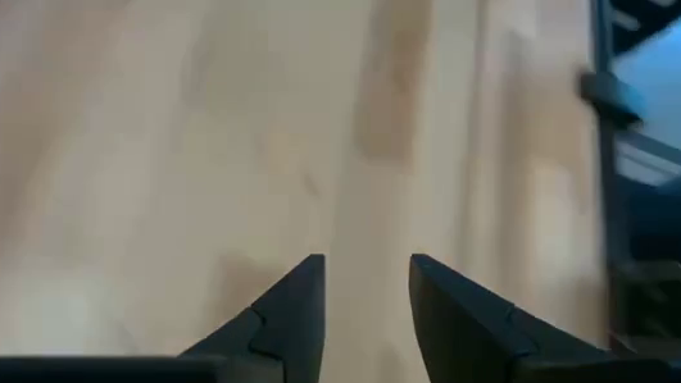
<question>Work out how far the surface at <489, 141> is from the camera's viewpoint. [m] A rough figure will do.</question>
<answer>about 0.27 m</answer>
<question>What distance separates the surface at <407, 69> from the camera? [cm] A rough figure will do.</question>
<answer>about 27 cm</answer>
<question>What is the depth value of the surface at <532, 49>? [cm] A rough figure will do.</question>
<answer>about 31 cm</answer>
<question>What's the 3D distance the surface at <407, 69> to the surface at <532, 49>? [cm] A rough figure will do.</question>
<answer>about 11 cm</answer>
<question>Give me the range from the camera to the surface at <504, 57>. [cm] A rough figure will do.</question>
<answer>about 30 cm</answer>
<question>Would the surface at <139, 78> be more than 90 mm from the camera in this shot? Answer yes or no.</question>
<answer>yes</answer>
